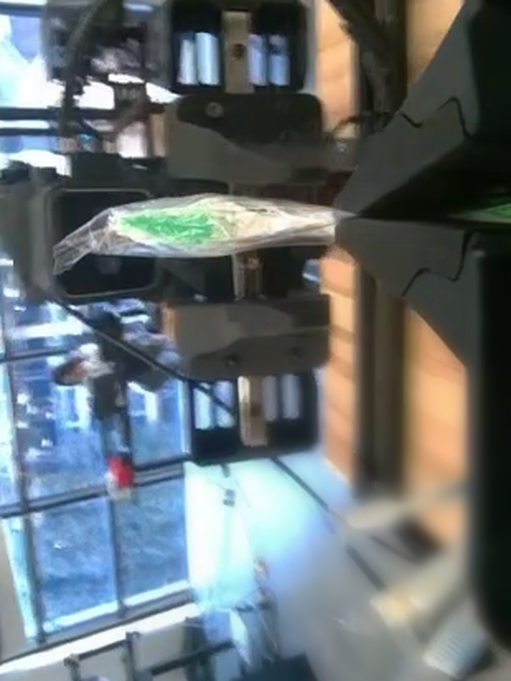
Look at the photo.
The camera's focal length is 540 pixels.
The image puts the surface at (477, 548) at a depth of 4 centimeters.
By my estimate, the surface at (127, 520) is 490 centimeters from the camera.
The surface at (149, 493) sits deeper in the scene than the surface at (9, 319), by 77 centimeters.
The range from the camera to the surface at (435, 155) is 6 centimeters.
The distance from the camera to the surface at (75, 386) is 430 centimeters.
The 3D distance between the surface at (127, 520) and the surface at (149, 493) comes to 29 centimeters.
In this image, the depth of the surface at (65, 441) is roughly 453 centimeters.
